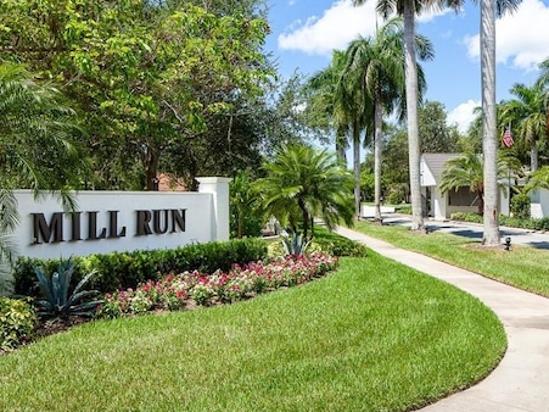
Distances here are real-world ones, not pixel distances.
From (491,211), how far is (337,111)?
54.5 ft

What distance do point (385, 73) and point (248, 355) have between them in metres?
26.2

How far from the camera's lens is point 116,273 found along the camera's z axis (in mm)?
8582

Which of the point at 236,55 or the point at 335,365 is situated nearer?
the point at 335,365

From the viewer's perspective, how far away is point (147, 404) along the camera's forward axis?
14.3 feet

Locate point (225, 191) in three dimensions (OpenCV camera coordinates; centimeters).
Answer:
(-116, -34, 1226)

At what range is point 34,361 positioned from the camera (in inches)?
217

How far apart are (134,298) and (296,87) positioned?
43.2 feet

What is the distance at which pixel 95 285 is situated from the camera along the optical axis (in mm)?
8269

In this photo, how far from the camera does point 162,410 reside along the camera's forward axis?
422 cm

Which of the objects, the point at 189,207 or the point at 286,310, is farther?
the point at 189,207

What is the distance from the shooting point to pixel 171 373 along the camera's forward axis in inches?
200

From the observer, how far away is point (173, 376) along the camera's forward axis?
5.00 metres

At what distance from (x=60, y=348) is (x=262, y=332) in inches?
92.4

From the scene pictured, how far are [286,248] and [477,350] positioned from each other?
23.0ft

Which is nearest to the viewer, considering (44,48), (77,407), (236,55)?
(77,407)

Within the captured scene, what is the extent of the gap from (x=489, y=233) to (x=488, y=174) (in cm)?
192

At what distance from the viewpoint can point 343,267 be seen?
11.9 metres

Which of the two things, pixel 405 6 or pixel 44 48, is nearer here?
pixel 44 48

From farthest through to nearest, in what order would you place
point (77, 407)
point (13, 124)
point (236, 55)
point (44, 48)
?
1. point (236, 55)
2. point (44, 48)
3. point (13, 124)
4. point (77, 407)

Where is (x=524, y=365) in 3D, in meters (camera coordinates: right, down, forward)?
(2.70, 1.72, 5.39)

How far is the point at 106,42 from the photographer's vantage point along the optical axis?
8.49 m

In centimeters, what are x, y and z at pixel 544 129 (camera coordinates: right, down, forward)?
(2046, -575, 3710)
